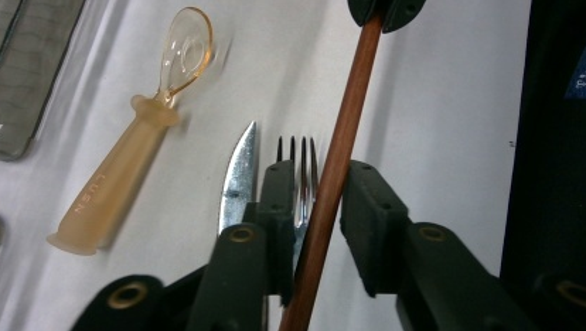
In this image, the depth of the amber plastic spoon at pixel (126, 164) is roughly 5.8 inches.
From the viewpoint of this photo, the fork at pixel (303, 193) is 5.7 inches away.
The camera sees the spot at pixel (65, 249) at a depth of 5.5 inches.
Measured from the camera, the knife at pixel (237, 183) is 6.0 inches away.
The image puts the spot at pixel (368, 147) at a depth of 6.0 inches.
